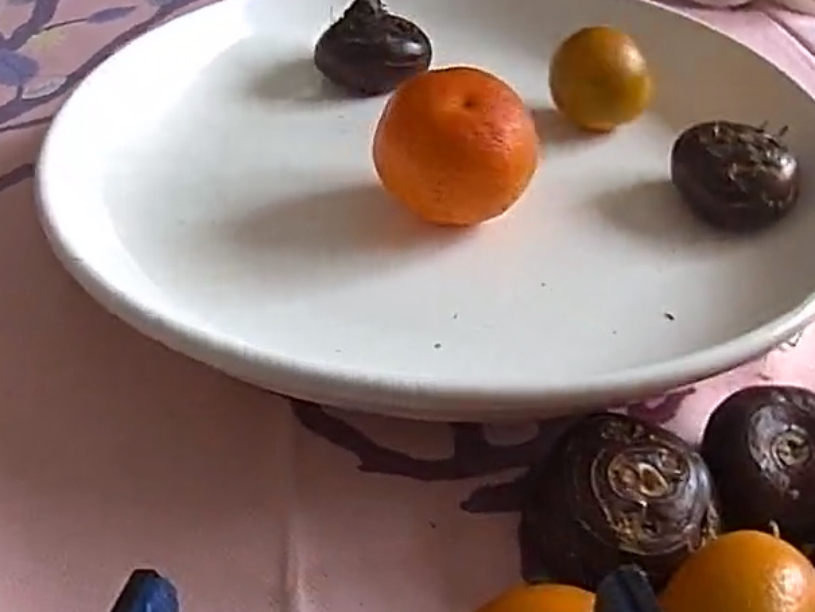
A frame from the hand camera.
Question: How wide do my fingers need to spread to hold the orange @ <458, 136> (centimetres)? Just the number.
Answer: 4.6

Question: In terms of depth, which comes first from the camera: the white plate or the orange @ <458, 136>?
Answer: orange

